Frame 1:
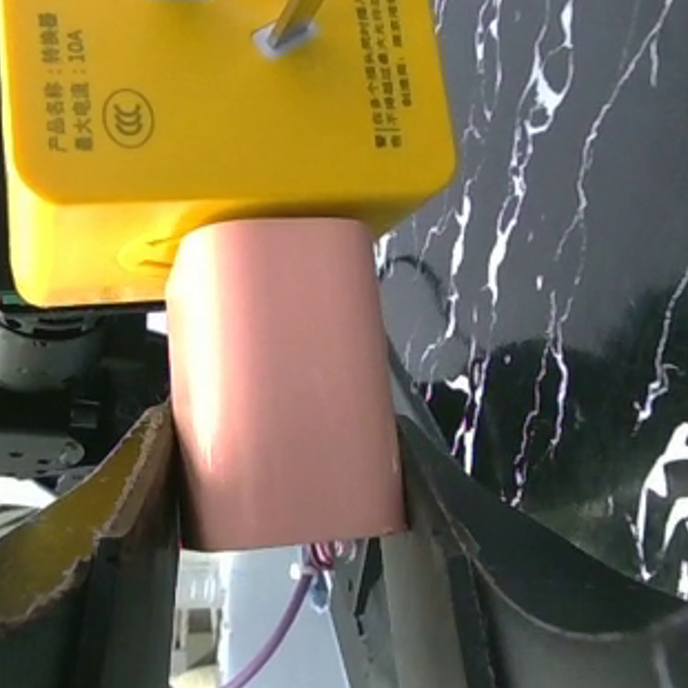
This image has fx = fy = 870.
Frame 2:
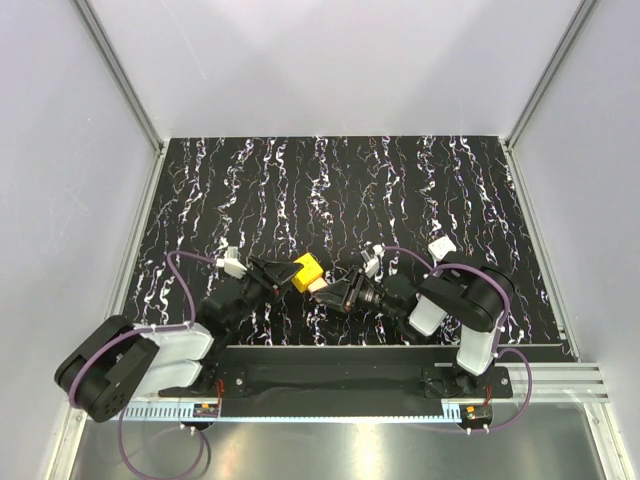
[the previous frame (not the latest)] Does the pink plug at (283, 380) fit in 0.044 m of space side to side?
Yes
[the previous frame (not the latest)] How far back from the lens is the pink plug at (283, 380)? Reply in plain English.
Approximately 0.116 m.
